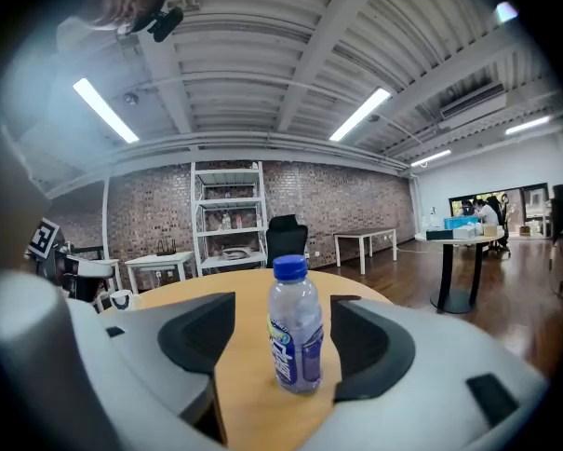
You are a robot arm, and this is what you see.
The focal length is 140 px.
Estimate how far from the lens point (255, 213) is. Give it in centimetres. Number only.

245.1

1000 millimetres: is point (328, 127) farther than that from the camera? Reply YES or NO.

YES

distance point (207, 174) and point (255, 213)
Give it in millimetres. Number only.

1015

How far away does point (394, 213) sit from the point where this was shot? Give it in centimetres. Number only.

359.0

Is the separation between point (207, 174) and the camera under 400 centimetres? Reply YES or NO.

YES

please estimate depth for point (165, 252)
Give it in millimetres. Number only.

1605

